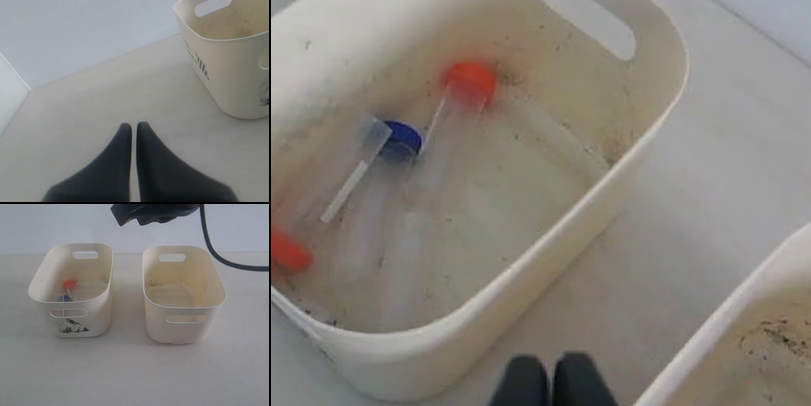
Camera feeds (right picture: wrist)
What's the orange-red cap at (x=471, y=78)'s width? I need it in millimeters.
It's about 38 mm across.
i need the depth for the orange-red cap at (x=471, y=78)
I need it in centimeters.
I'd say 52.2 cm.
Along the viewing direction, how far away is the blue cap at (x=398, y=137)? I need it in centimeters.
Depth: 48.1 cm.
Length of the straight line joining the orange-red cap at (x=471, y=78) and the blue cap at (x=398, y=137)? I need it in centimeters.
Just about 7.3 cm.
